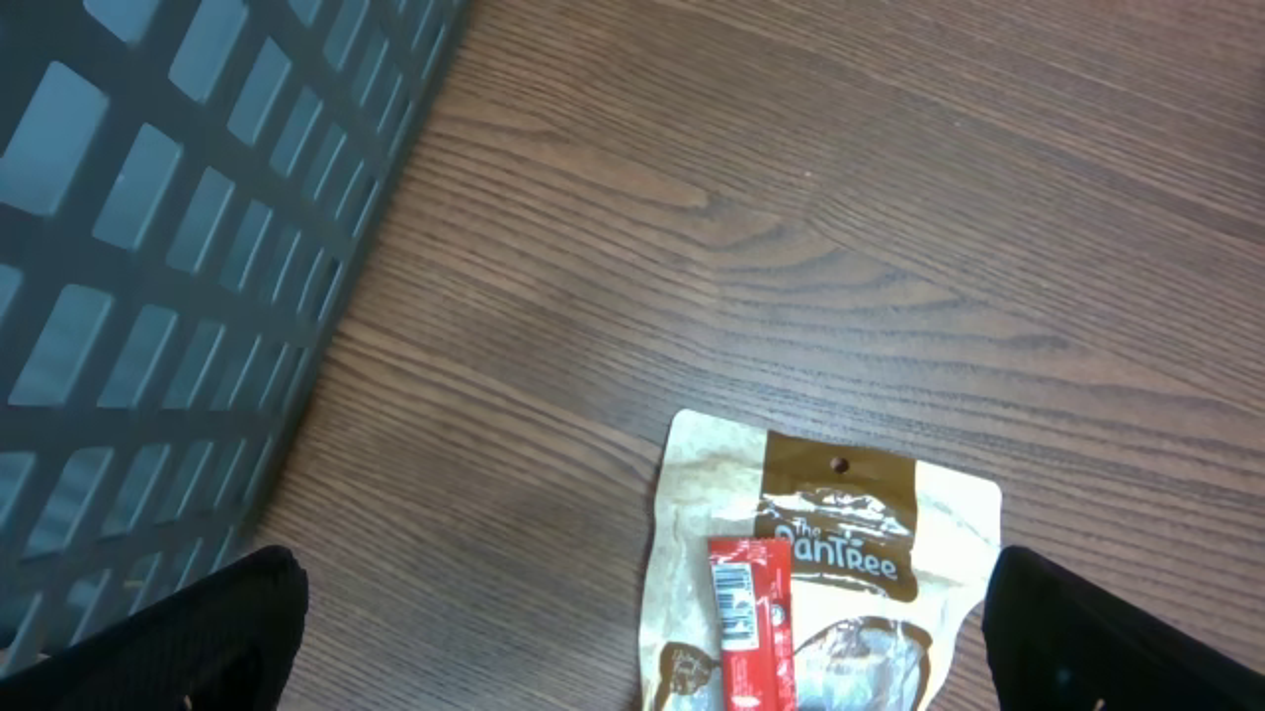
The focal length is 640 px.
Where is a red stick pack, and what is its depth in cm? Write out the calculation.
Location: (748, 559)
Endpoints: (722, 625), (789, 624)
Apparent size = √((789 - 722)² + (625 - 624)²) = 67 px
True size ≈ 2.7 cm
Distance from the camera = focal length × true size / apparent size = 640 × 2.7 / 67 = 25.8 cm
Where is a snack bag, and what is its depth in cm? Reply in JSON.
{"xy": [890, 522], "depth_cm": 27.7}
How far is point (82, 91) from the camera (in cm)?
11.9
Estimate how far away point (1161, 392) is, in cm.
30.6
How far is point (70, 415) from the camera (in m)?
0.144
